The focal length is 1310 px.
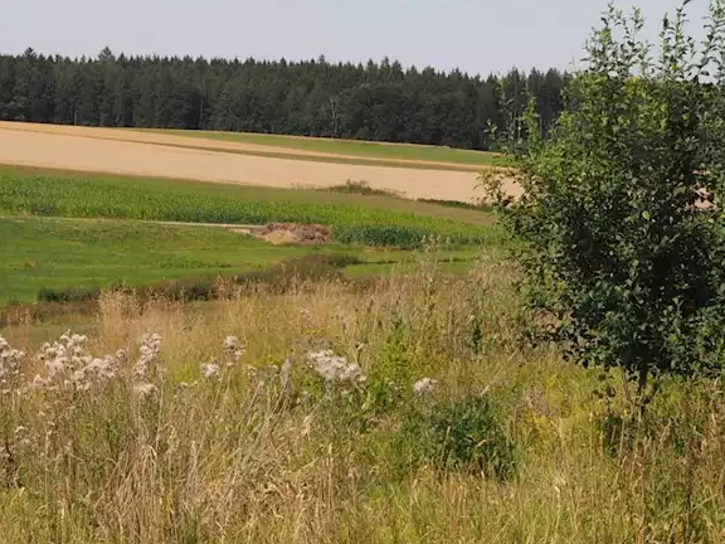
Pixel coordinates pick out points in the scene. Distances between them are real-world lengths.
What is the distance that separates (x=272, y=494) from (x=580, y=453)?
7.31ft

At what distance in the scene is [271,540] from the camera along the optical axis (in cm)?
624

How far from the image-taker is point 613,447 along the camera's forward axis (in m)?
8.29

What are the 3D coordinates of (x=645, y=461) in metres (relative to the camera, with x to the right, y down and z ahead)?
(1.60, 1.07, 7.38)

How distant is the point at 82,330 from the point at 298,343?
38.6ft

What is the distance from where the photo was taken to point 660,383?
29.3ft

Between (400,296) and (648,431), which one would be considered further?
(400,296)

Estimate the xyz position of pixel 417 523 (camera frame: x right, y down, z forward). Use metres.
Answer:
(0.30, 1.36, 7.07)

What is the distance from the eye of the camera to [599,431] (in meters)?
8.87

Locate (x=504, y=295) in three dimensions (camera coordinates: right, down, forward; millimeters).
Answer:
(1565, 258, 14453)

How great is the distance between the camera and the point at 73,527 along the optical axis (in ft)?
20.9

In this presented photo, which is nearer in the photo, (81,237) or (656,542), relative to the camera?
(656,542)

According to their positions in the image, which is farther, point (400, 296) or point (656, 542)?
point (400, 296)

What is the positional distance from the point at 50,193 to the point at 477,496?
205 feet

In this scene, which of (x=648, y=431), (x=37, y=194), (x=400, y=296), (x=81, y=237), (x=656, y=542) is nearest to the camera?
(x=656, y=542)

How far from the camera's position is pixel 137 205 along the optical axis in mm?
64467

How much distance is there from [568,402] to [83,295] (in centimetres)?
2471

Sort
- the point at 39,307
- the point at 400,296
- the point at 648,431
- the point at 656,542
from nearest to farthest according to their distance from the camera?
the point at 656,542 → the point at 648,431 → the point at 400,296 → the point at 39,307

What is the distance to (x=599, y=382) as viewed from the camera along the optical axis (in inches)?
457

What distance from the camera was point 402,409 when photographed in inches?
385

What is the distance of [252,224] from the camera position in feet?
203

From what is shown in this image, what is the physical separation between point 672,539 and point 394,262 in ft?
120

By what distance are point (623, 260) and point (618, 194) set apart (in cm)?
44
